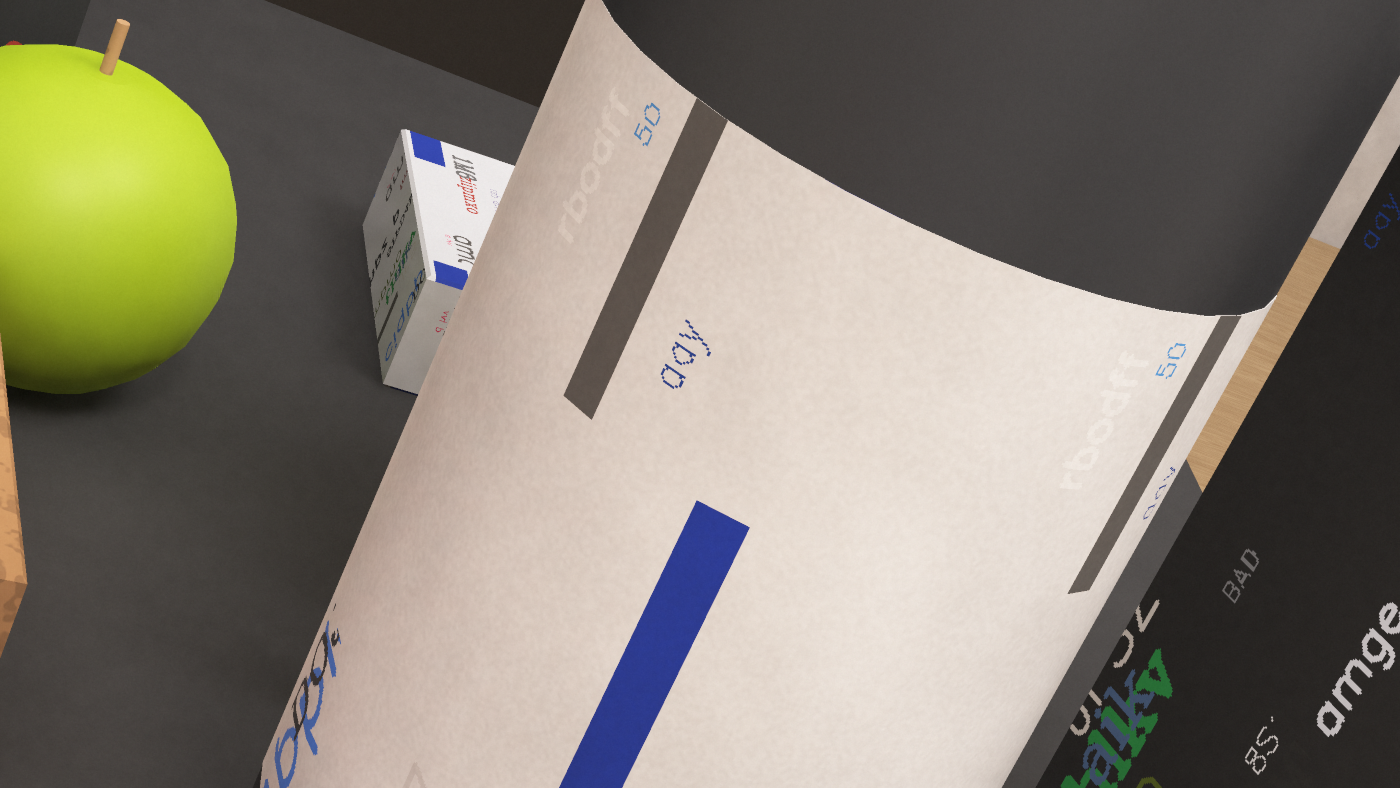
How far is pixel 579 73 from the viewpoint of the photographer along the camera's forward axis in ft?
0.96

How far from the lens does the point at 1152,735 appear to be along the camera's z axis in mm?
360

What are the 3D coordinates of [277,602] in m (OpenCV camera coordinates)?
(-0.074, 0.037, 0.458)

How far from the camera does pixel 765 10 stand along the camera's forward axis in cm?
26.8

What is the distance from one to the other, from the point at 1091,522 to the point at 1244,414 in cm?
308.6

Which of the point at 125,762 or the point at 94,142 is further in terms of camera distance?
the point at 94,142

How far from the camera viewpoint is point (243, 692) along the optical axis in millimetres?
429

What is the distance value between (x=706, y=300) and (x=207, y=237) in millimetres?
216

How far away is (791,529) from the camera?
0.919ft

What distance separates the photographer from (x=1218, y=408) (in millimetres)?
3285

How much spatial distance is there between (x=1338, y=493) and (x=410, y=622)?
0.401 ft

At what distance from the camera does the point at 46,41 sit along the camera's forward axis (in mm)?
540

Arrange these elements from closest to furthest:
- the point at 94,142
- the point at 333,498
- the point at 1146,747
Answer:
the point at 1146,747
the point at 94,142
the point at 333,498

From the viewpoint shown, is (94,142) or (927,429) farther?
(94,142)

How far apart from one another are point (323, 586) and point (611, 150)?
20.5cm

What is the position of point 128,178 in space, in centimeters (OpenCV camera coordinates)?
(-10.1, -3.8, 45.8)

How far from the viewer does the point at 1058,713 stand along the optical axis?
54.9cm

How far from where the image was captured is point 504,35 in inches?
34.79

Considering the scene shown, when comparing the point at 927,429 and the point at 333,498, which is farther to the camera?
the point at 333,498

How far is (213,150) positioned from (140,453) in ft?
0.19

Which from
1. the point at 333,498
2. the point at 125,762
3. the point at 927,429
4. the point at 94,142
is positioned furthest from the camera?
the point at 333,498

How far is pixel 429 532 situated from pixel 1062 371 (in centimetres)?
7.8

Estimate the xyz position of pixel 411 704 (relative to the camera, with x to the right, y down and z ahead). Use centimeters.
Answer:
(-3.4, 3.6, 30.5)
